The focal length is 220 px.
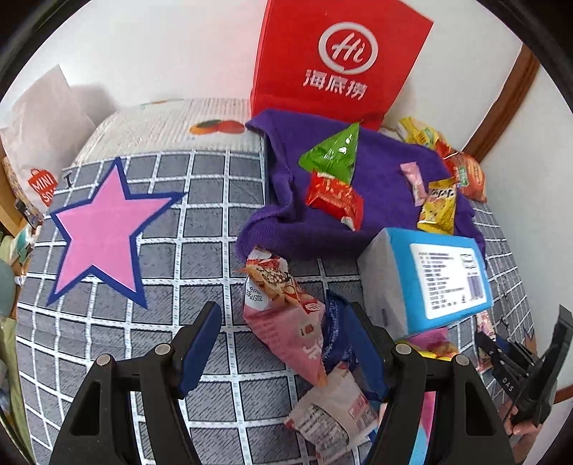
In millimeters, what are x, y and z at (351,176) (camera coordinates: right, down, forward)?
(80, -83, 235)

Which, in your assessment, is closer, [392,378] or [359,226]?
[392,378]

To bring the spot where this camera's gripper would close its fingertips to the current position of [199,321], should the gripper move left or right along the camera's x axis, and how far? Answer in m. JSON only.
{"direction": "left", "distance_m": 0.037}

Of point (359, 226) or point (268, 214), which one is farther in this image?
point (359, 226)

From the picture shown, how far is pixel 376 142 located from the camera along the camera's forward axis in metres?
0.301

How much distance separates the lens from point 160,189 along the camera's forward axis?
0.666 ft

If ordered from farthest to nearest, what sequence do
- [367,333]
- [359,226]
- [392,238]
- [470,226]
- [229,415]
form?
1. [470,226]
2. [359,226]
3. [392,238]
4. [229,415]
5. [367,333]

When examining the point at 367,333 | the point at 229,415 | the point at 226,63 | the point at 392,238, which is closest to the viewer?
the point at 367,333

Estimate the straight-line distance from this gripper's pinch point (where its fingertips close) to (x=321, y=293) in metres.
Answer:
0.064

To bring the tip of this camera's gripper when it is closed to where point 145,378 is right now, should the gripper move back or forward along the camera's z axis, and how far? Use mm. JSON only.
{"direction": "back", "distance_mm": 77}

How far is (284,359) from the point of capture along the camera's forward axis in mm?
122

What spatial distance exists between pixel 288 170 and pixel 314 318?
166mm

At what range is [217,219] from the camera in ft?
0.657

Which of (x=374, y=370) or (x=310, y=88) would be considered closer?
(x=374, y=370)

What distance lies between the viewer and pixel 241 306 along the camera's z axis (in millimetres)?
167

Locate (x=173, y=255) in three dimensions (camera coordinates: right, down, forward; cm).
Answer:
(-9.4, 0.6, 17.5)

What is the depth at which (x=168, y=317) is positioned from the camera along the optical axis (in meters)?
0.149

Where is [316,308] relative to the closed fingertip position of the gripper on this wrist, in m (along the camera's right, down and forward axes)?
(0.023, 0.004, 0.009)

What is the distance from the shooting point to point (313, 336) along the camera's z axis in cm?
12.1

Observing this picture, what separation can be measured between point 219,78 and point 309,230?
1.143ft

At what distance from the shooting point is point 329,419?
11.3 cm

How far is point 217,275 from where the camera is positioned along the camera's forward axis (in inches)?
6.89

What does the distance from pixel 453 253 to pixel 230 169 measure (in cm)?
25.1

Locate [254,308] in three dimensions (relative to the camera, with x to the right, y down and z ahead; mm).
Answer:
(-17, 36, 131)

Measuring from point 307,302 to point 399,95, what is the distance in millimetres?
504

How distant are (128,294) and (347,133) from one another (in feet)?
0.905

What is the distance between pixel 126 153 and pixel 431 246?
1.212 ft
